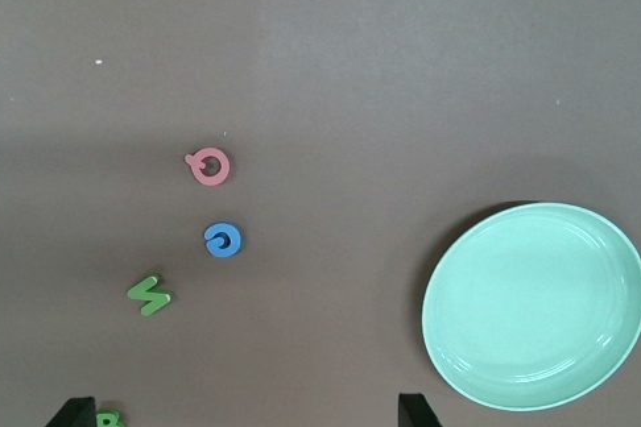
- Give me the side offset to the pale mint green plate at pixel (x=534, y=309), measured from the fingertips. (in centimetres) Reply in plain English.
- The lateral shift required before the jaws line up with the pale mint green plate at pixel (x=534, y=309) is 24.8 cm to the right.
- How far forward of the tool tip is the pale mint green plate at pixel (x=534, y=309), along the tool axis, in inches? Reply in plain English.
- Along where the gripper points, the separation between its tips and the pale mint green plate at pixel (x=534, y=309) is 11.8 in.
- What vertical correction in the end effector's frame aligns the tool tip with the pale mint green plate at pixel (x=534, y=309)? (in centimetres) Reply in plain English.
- The up/down move of the end effector in its own frame that lines it up with the pale mint green plate at pixel (x=534, y=309) is 6.0 cm down.
